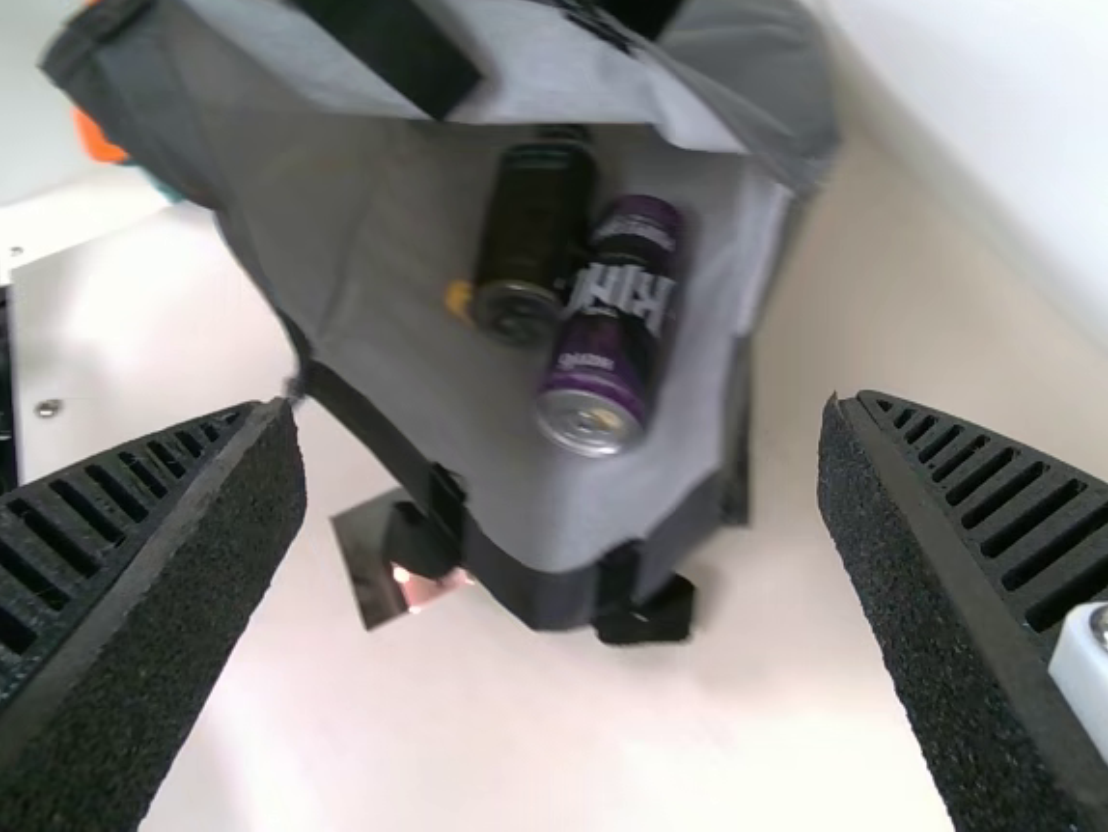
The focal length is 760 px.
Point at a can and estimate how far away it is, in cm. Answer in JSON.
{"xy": [595, 398], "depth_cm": 37.1}
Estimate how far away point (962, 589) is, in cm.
7.3
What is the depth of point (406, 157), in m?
0.462
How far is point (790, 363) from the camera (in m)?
0.449
